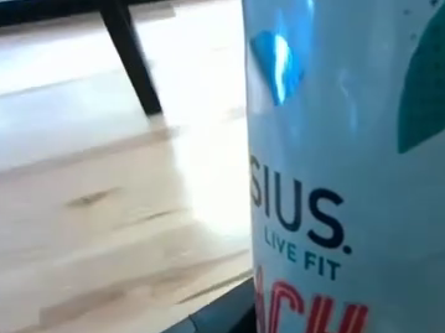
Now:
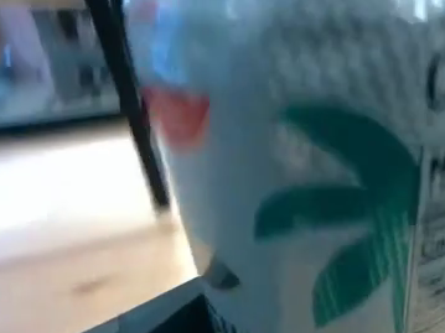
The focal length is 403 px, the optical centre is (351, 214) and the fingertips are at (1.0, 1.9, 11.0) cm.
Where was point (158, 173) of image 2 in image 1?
[145, 72]
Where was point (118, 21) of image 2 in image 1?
out of view
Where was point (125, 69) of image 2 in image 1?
out of view
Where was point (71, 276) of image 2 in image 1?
[67, 189]
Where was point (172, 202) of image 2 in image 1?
[164, 104]
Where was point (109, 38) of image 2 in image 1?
out of view
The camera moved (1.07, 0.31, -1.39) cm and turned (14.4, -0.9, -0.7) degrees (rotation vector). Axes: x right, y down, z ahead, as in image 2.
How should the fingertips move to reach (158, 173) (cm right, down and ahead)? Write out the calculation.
In image 1: (145, 72)
Lens distortion: small
With the camera's turn undone = (145, 72) rotated by (-14.4, 0.9, 0.7) degrees = (165, 177)
Shift in x = 165 - 158 = 7 px, too small to triangulate
Depth ≈ 27.5 cm
Right of the camera = (x - centre x) · depth / focal length = (158 - 351) · 27.5 / 403 = -13.2 cm
Down from the camera = (y - centre y) · depth / focal length = (173 - 214) · 27.5 / 403 = -2.8 cm
From the fingertips = (right, down, depth) - fingertips = (-13.2, -2.8, 27.5) - (1.0, 1.9, 11.0) = (-14.2, -4.7, 16.5) cm
Would closing now pinch that exact spot? no
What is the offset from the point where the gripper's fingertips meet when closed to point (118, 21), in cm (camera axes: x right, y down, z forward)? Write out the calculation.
In image 1: out of view, so can't triangulate
Depth ≈ 22.2 cm
Right of the camera ≈ -13.0 cm
Down from the camera ≈ -10.8 cm
From the fingertips = (right, down, depth) - fingertips = (-13.0, -10.8, 22.2) - (1.0, 1.9, 11.0) = (-14.0, -12.7, 11.2) cm
Would closing now pinch that exact spot? no
